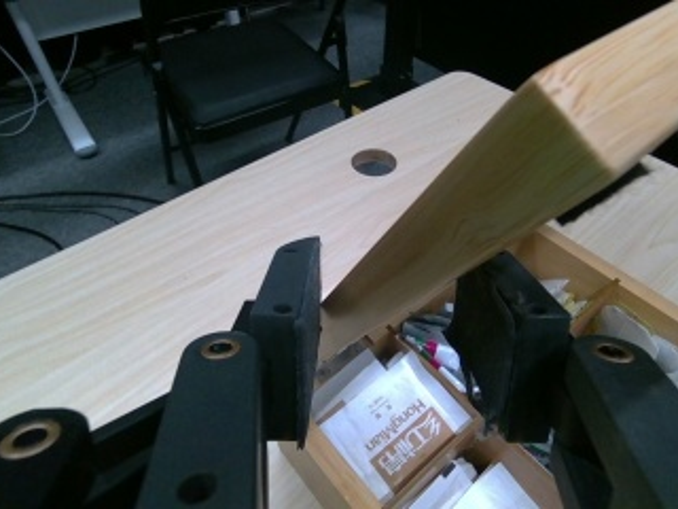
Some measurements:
Query: Does the spot at pixel (492, 344) lie beyond 10 cm of the camera?
Result: No.
Query: What distance separates the spot at pixel (234, 397) from the camera? Round it.
Result: 6 cm.
Query: the spot at pixel (462, 281) further than 6.1 cm from cam
Result: Yes.
Query: So how far away from us is the spot at pixel (340, 261) in this picture? Round it.
Result: 40 cm.
